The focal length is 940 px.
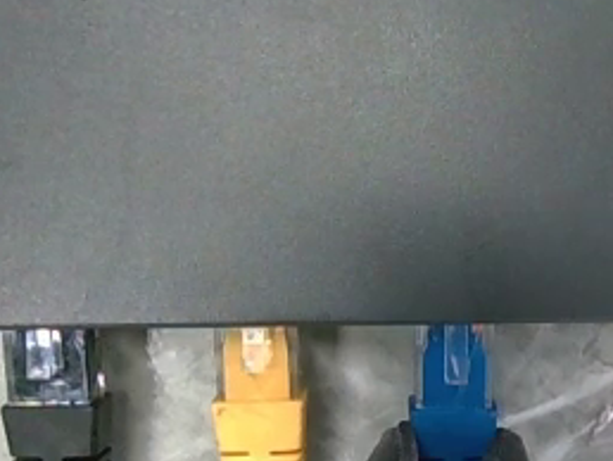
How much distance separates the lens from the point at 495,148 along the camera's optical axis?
0.124 meters

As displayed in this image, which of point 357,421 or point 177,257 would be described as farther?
point 357,421

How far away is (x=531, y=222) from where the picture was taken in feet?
0.405

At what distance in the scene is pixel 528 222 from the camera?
0.406 ft

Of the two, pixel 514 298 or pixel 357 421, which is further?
pixel 357 421

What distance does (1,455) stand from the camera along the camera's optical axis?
15.7 cm

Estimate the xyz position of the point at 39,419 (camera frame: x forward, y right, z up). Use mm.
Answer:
(136, -36, -26)

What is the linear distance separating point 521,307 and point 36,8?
2.83 inches

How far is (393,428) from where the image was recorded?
0.141 metres

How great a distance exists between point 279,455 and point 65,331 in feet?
0.115

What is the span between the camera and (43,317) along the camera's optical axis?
12.8 cm

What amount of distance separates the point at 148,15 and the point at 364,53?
0.089ft

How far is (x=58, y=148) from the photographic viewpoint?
0.417 ft

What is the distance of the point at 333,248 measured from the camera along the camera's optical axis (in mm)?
126

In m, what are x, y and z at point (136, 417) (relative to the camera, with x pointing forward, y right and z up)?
(0.155, -0.027, -0.030)

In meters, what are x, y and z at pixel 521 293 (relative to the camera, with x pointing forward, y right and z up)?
(0.124, 0.029, -0.008)

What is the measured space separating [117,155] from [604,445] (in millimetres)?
89

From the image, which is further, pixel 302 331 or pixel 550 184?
pixel 302 331

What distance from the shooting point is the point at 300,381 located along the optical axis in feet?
0.483

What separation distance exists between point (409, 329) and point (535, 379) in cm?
2.3

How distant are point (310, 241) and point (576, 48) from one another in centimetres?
4.3
